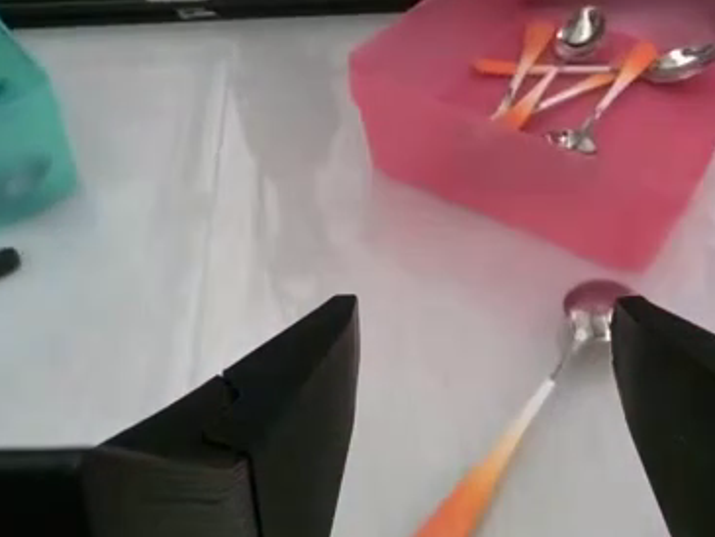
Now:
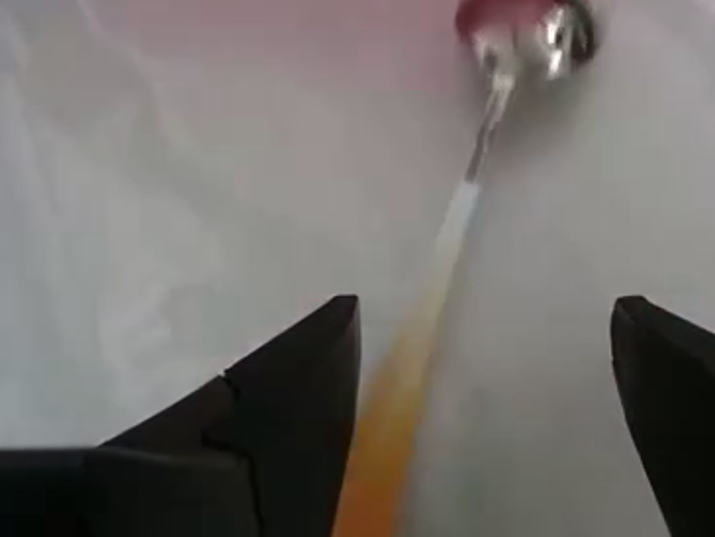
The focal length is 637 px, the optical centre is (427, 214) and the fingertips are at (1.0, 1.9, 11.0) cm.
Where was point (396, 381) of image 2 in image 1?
[470, 487]
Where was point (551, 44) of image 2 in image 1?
[609, 322]
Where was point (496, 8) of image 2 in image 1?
[586, 298]
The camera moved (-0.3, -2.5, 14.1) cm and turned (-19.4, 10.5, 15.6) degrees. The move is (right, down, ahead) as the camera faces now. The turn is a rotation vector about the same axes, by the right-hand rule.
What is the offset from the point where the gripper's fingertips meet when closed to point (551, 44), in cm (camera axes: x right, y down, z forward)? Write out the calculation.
Match in image 1: (609, 322)
Lens distortion: small
Corrected for the turn = (609, 322) rotated by (19.4, -10.5, -15.6) degrees = (482, 70)
Disparity in x = 482 − 551 = -69 px
Pixels from centre = 482 − 427 = 55 px
Depth = (focal length × move right − pixels from centre × move ahead) / disparity = (637 × (-0.3) − 55 × 14.1) / (-69) = (-191.1 − 775.5) / (-69) = -966.6 / (-69) = 14.0 cm
Right of the camera = (x − centre x) × depth / focal length = (551 − 427) × 14.0 / 637 = 2.7 cm
Down from the camera = (y − centre y) × depth / focal length = (44 − 214) × 14.0 / 637 = -3.7 cm
Offset = (right, down, depth) − fingertips = (2.7, -3.7, 14.0) − (1.0, 1.9, 11.0) = (1.7, -5.6, 3.0) cm
Between the fingers? no
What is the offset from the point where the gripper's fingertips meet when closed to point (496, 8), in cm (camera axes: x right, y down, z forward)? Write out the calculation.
Match in image 1: (586, 298)
Lens distortion: small
Corrected for the turn = (586, 298) rotated by (19.4, -10.5, -15.6) degrees = (456, 53)
Disparity in y = 53 − 8 = 45 px
Pixels from centre = 53 − 214 = -161 px
Depth = (focal length × move down − pixels from centre × move ahead) / disparity = (637 × (-2.5) − (-161) × 14.1) / 45 = (-1592.5 − (-2270.1)) / 45 = 677.6 / 45 = 15.1 cm
Right of the camera = (x − centre x) × depth / focal length = (496 − 427) × 15.1 / 637 = 1.6 cm
Down from the camera = (y − centre y) × depth / focal length = (8 − 214) × 15.1 / 637 = -4.9 cm
Offset = (right, down, depth) − fingertips = (1.6, -4.9, 15.1) − (1.0, 1.9, 11.0) = (0.6, -6.8, 4.1) cm
Between the fingers? no
